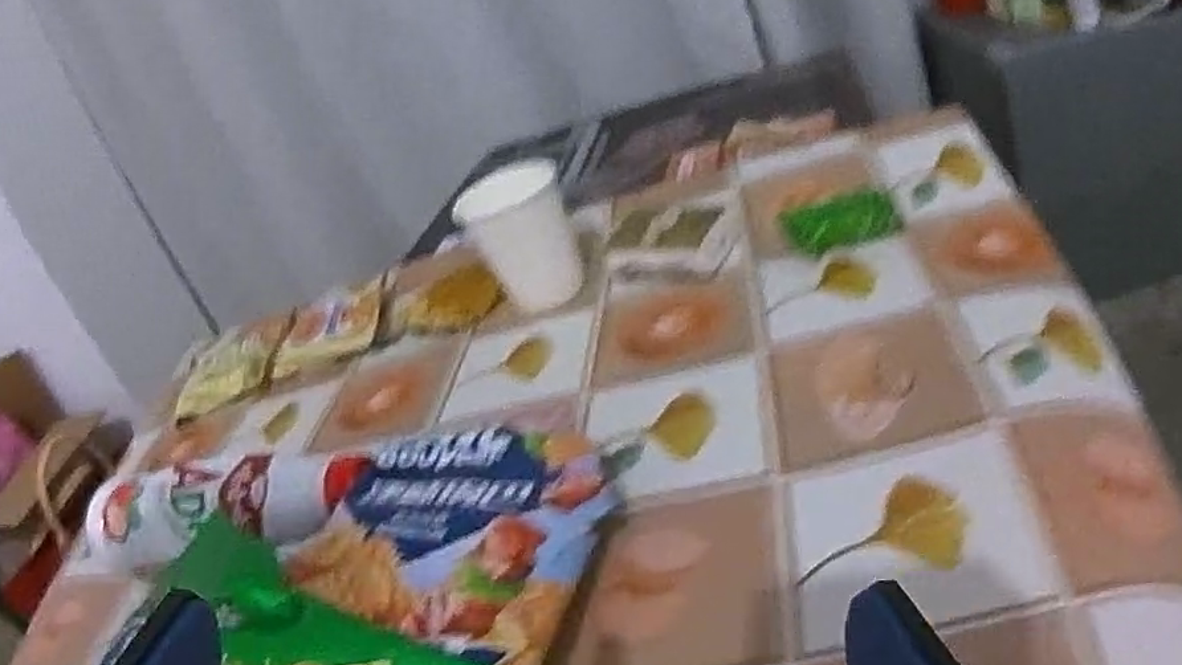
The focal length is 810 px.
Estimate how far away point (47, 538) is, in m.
1.09
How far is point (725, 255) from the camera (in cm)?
50.0
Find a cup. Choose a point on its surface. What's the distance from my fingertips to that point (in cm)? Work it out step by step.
Where the fingertips would meet: at (534, 605), depth ≈ 12.9 cm
Cup: at (512, 216), depth ≈ 49.1 cm
Forward = object depth - fingertip depth = 49.1 - 12.9 = 36.2 cm
Right of the fingertips ≈ -1.1 cm
Down from the fingertips ≈ -13.8 cm
Total distance = √(forward² + right² + down²) = √(36.2² + (-1.1)² + (-13.8)²) = 38.8 cm
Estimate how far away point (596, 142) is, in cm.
97.3
